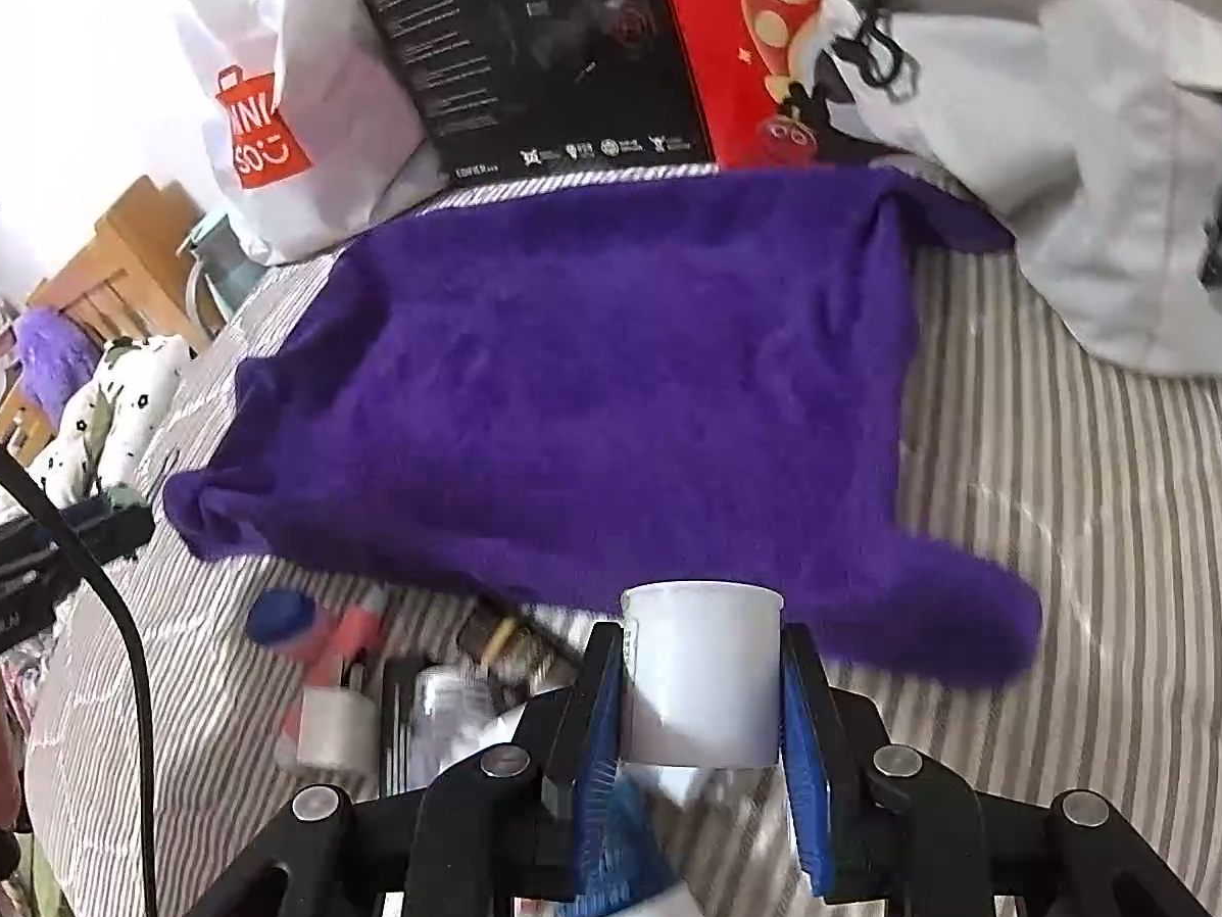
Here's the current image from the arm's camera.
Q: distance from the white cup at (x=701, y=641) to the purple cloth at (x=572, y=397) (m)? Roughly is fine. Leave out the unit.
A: 0.18
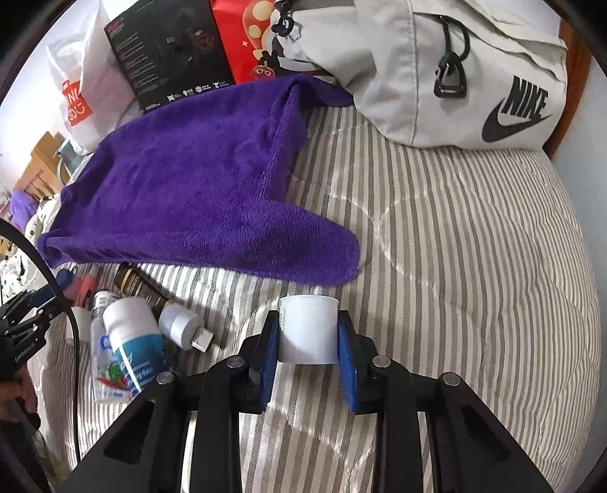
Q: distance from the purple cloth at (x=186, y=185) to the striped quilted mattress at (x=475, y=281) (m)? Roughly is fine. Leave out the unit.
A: 0.24
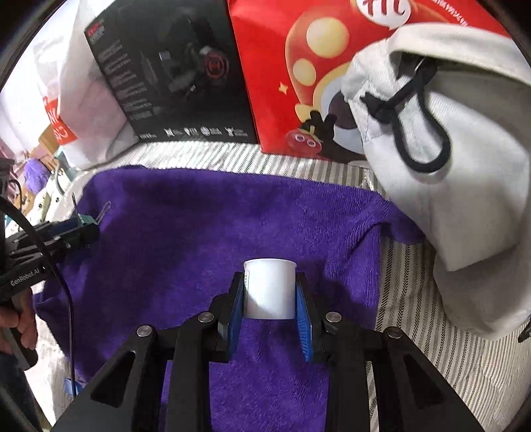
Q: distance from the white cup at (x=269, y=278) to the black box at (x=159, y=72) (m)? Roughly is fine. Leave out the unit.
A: 0.23
